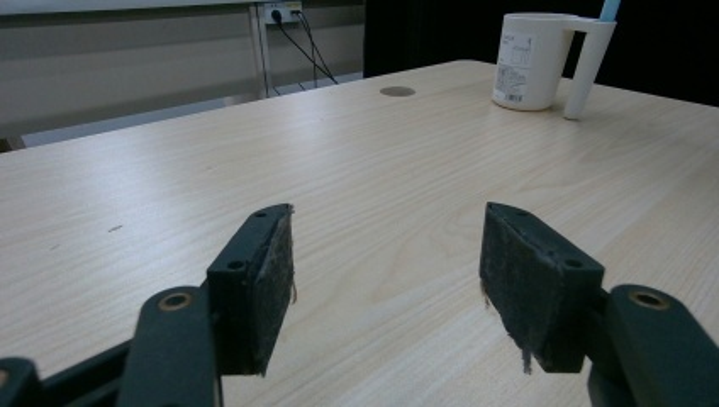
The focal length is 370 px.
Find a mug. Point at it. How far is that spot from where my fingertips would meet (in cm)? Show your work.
Where the fingertips would meet: at (391, 228), depth ≈ 11.4 cm
Mug: at (528, 58), depth ≈ 38.9 cm
Forward = object depth − fingertip depth = 38.9 − 11.4 = 27.5 cm
Right of the fingertips ≈ 17.0 cm
Down from the fingertips ≈ -16.2 cm
Straight-line distance = √(forward² + right² + down²) = √(27.5² + 17.0² + (-16.2)²) = 36.2 cm
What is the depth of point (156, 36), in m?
1.185
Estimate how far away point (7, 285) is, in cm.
18.9
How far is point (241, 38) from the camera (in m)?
1.382
